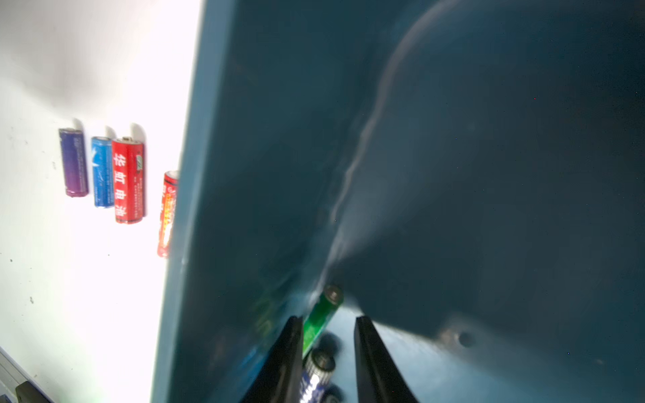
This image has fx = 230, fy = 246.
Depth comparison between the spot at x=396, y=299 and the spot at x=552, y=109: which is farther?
the spot at x=396, y=299
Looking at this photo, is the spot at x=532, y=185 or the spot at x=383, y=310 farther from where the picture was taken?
the spot at x=383, y=310
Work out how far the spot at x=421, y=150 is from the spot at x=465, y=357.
~8.1 centimeters
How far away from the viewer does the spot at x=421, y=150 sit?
~8.2 centimeters
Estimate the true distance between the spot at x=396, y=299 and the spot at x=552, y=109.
~8.0 centimeters
